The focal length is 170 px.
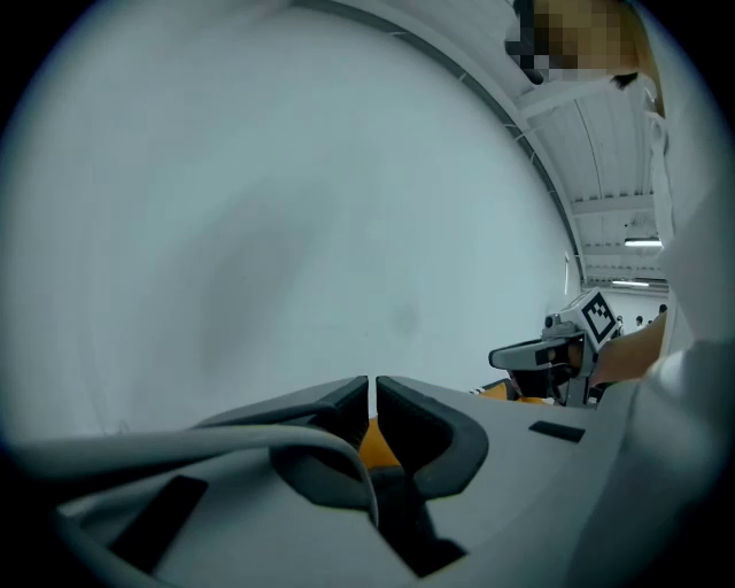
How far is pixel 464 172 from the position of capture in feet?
2.327

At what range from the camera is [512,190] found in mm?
984

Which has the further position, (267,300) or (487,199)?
(487,199)

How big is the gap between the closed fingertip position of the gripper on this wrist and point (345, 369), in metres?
0.419

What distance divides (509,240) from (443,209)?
0.637 metres

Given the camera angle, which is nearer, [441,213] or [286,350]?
[286,350]

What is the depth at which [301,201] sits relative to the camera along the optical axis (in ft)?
1.347

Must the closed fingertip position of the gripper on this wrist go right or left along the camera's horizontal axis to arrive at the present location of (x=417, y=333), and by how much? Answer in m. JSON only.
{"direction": "right", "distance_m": 0.165}

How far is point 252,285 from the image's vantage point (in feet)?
1.224

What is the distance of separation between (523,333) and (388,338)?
119.8cm

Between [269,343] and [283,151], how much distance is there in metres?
0.525

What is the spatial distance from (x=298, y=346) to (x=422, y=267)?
0.469 m

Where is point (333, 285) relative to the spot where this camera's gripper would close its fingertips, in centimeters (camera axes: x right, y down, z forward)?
(-10.1, -7.5, 35.2)

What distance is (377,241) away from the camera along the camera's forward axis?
513 mm

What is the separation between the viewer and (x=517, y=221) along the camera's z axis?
98.2 centimetres

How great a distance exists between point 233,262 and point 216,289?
0.079 meters

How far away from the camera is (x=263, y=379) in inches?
15.29

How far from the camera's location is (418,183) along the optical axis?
0.578 meters

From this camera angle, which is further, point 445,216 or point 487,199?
point 487,199

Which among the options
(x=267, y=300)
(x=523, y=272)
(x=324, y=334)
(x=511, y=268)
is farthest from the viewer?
(x=523, y=272)

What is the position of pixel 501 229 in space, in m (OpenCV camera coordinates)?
(0.788, -0.381, 0.845)

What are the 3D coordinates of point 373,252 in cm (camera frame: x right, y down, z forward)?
(1.7, -12.4, 50.9)

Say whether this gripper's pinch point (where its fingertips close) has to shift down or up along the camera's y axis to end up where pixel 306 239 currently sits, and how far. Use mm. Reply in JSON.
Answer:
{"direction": "up", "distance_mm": 193}

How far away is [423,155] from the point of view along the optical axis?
0.588m

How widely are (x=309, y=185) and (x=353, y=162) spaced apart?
16.7 cm

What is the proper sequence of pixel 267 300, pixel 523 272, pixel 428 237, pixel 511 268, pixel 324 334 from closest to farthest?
pixel 267 300
pixel 324 334
pixel 428 237
pixel 511 268
pixel 523 272

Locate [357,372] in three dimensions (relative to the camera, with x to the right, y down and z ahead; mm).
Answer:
(-32, 243, 502)
